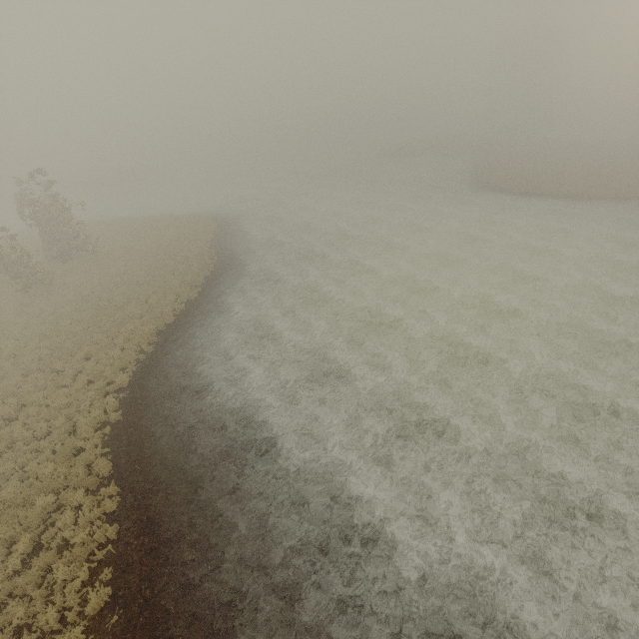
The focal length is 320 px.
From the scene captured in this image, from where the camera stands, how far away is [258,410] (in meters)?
14.5

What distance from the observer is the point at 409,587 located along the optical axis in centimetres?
903

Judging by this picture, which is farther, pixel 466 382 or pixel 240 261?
pixel 240 261

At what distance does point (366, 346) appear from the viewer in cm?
1775

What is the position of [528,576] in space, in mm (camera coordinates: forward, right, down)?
(9070, 5938, 7299)

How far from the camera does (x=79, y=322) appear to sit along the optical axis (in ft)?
68.2

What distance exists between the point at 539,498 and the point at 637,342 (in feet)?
38.7

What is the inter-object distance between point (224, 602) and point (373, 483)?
5.66 meters

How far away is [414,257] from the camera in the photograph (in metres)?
26.7

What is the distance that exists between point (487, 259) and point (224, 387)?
22.2 m

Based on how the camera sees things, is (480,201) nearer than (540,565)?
No

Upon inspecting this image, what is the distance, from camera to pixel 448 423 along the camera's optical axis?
1338 centimetres

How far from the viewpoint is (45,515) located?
11102 millimetres

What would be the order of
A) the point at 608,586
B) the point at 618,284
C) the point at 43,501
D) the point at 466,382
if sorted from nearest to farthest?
the point at 608,586
the point at 43,501
the point at 466,382
the point at 618,284

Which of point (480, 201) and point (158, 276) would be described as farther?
point (480, 201)

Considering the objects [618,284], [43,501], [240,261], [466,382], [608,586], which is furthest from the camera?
[240,261]

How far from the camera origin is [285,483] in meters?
11.6

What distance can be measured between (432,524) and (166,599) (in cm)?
822

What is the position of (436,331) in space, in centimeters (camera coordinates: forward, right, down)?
(1852, 680, 72)
